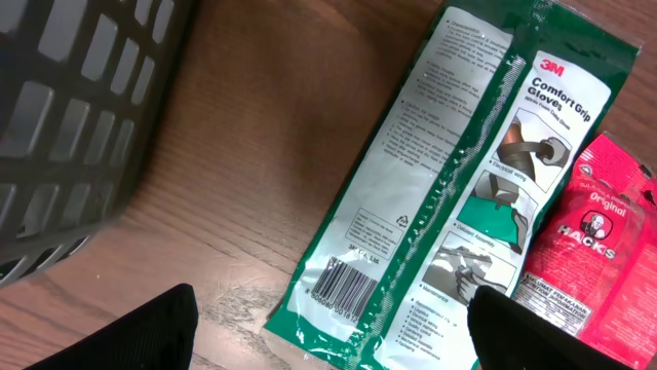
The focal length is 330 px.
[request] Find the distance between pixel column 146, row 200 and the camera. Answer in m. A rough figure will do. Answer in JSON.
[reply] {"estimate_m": 0.23}
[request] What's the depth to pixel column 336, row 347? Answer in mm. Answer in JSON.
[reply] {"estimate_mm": 225}
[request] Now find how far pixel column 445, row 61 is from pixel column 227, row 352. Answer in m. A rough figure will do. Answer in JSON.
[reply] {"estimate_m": 0.25}
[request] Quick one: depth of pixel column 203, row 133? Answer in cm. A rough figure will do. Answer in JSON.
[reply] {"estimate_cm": 24}
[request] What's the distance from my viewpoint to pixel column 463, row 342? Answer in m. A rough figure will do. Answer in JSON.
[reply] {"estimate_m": 0.22}
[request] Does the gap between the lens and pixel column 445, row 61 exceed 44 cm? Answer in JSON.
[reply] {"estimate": false}
